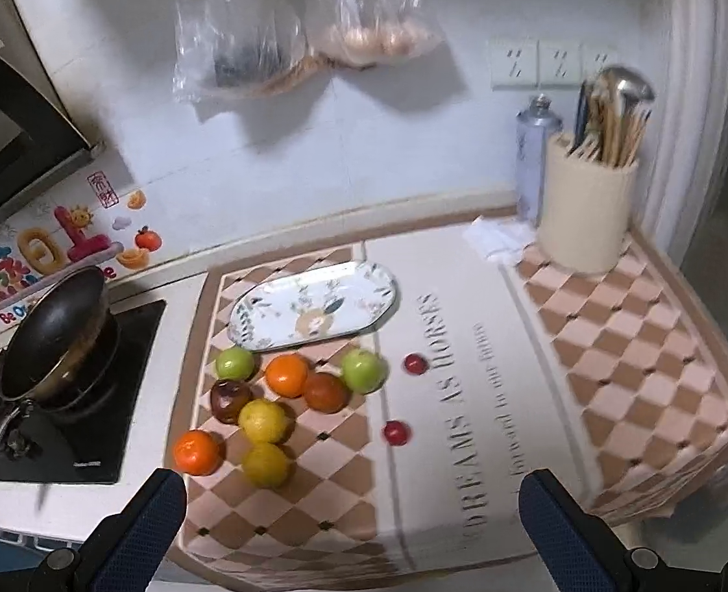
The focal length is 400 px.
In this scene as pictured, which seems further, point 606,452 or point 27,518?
point 27,518

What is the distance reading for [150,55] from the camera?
0.493m

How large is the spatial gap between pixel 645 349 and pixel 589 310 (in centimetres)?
10.8

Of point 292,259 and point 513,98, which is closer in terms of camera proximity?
point 513,98

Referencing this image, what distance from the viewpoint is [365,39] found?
17.69 inches

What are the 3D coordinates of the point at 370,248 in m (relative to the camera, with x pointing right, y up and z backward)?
(0.013, 0.087, -0.740)

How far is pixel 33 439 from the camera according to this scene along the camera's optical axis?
1.855ft

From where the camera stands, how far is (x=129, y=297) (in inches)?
32.15

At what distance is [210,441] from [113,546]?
0.451 m

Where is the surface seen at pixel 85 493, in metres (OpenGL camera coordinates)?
(-0.450, -0.298, -0.471)

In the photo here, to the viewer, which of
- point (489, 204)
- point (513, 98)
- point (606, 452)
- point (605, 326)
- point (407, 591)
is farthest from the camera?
point (407, 591)

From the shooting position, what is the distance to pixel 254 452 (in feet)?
1.423

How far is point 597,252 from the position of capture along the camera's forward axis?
1.846 feet

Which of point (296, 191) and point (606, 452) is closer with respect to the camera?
point (606, 452)

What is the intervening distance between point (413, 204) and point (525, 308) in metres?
0.301

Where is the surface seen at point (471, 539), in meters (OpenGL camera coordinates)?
(0.137, -0.296, -0.418)

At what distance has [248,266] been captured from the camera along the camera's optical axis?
783 millimetres

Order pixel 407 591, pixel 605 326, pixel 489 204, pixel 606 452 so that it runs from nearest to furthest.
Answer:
1. pixel 606 452
2. pixel 605 326
3. pixel 489 204
4. pixel 407 591

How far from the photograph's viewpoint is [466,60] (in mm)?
569

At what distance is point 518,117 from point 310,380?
54.2cm

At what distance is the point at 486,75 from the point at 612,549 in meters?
0.699

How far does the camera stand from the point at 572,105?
2.027 feet

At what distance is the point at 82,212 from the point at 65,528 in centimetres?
60.2
